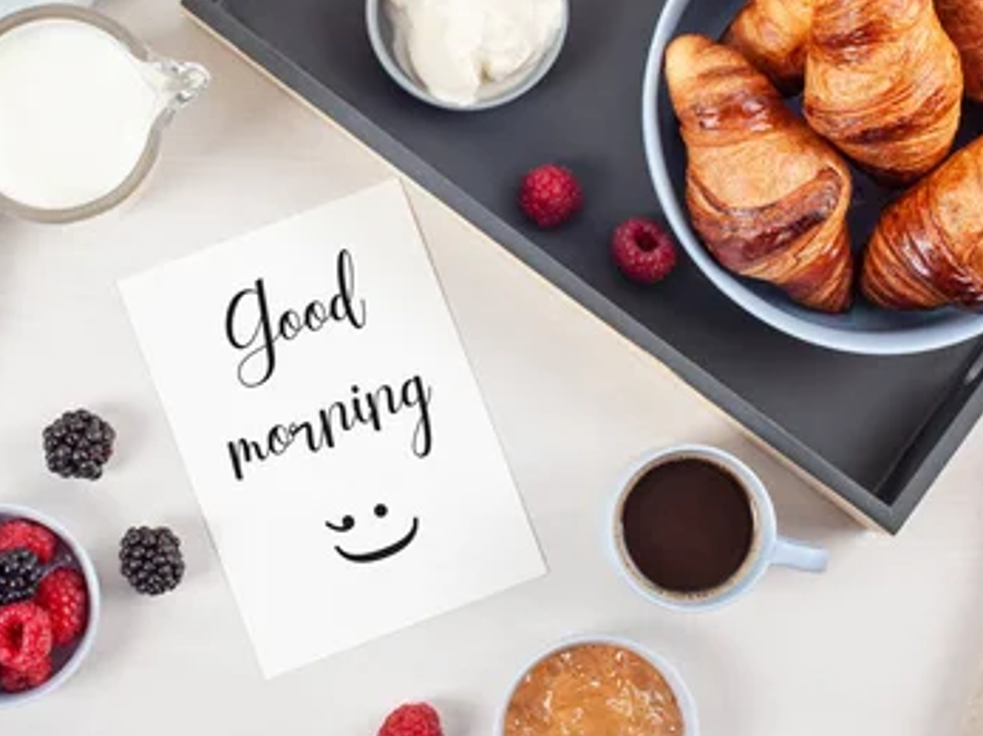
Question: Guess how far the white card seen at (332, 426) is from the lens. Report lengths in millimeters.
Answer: about 1046 mm

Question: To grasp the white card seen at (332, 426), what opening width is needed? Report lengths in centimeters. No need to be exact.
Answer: about 12 cm

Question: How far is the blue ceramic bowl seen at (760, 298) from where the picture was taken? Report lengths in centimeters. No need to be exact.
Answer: about 98 cm

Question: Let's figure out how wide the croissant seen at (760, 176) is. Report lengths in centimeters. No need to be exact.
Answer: about 6 cm

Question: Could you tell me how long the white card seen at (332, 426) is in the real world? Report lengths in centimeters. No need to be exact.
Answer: about 18 cm

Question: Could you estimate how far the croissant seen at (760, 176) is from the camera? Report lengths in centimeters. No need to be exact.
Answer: about 95 cm

